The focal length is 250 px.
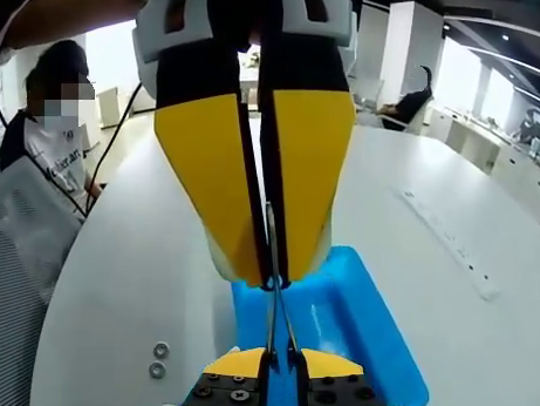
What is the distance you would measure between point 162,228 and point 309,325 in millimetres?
234

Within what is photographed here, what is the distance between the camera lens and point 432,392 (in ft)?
0.47

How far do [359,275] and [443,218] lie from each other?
0.30 m

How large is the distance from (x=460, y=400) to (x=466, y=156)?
3333mm

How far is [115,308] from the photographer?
210 mm

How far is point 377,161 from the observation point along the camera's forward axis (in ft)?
1.88

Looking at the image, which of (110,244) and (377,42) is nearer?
(110,244)

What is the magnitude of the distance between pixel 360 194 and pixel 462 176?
470 millimetres

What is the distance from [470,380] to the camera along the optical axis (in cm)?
14.1

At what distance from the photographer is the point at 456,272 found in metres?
0.27

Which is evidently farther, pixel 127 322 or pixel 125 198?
pixel 125 198

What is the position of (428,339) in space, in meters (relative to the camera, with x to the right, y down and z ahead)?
(0.167, 0.139, 0.192)

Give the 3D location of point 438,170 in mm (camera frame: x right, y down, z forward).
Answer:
(485, -112, 599)

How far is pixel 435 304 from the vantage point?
231 millimetres

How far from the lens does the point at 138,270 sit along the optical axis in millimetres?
257

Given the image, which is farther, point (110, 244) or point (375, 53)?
point (375, 53)

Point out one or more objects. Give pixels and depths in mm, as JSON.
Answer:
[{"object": "container", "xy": [360, 316], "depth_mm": 204}, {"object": "white power strip", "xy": [450, 234], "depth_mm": 349}]

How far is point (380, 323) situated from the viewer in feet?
0.57
